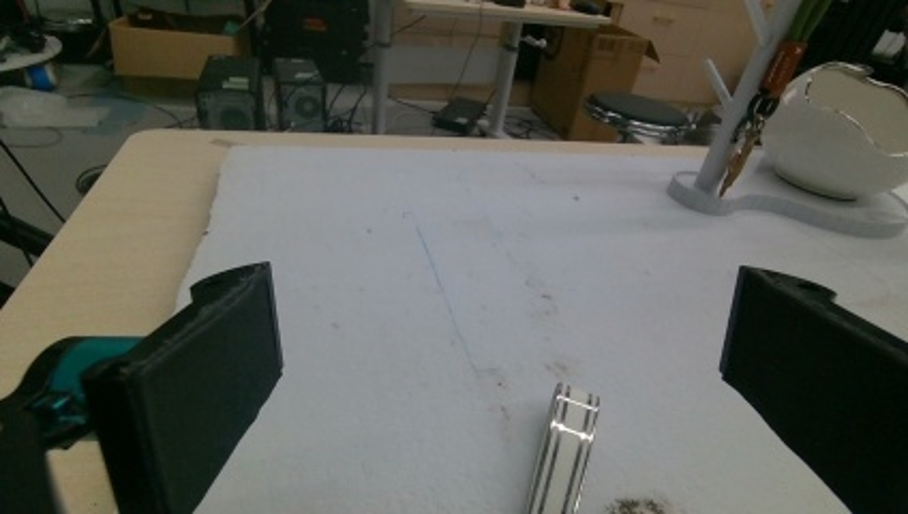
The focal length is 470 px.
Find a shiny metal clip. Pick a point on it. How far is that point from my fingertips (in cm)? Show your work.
Where the fingertips would meet: pixel (496, 282), depth ≈ 11.2 cm
Shiny metal clip: pixel (564, 444), depth ≈ 16.8 cm
Ahead = object depth - fingertip depth = 16.8 - 11.2 = 5.6 cm
Right of the fingertips ≈ 3.0 cm
Down from the fingertips ≈ 6.2 cm
Straight-line distance = sqrt(ahead^2 + right^2 + down^2) = sqrt(5.6^2 + 3.0^2 + 6.2^2) = 8.9 cm
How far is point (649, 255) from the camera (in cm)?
32.7
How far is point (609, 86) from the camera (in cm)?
226.5
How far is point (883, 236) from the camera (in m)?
0.406
